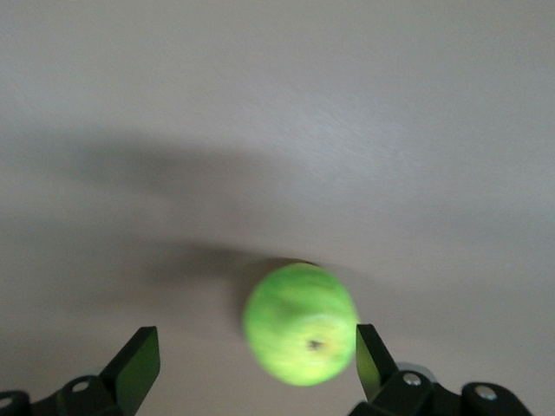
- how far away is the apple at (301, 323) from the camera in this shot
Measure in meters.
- It's about 0.201 m away.
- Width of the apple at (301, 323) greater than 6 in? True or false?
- false
